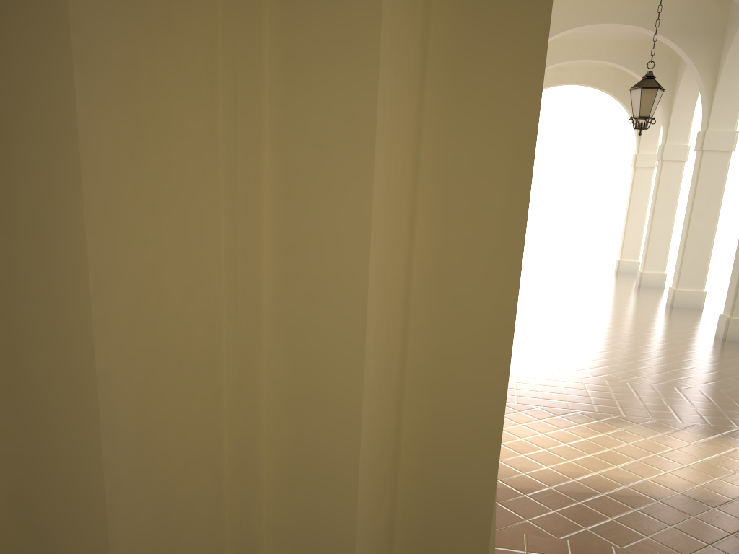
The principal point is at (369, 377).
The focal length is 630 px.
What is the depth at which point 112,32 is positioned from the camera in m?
1.08

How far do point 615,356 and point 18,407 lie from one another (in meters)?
9.85

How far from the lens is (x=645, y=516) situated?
192 inches

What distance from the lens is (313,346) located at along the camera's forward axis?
73.0 inches

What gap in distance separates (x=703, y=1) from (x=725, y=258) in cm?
2103

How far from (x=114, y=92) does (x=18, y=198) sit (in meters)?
0.25

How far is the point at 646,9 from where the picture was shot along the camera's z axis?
1375 cm

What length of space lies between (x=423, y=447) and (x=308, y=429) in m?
1.12

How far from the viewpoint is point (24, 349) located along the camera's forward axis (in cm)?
115

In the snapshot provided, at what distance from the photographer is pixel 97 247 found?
1.10 meters

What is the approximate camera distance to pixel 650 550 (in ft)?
14.4

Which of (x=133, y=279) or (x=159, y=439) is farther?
(x=159, y=439)

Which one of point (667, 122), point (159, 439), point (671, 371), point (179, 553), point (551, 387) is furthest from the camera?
point (667, 122)

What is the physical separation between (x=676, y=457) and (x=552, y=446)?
3.81 feet

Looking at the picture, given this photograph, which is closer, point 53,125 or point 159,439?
point 53,125

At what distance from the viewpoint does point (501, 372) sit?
109 inches

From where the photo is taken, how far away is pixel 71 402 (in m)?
1.16

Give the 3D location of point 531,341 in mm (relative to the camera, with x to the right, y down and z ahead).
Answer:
(2741, -613, 10692)

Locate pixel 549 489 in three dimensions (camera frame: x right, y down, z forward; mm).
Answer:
(1491, 925, 5234)

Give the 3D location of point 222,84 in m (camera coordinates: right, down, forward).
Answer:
(-0.35, -0.70, 1.50)

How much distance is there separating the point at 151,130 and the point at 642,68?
19680 millimetres

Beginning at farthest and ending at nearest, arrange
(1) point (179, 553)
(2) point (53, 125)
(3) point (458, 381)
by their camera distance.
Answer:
(3) point (458, 381) → (1) point (179, 553) → (2) point (53, 125)

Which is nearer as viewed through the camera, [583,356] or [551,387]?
[551,387]
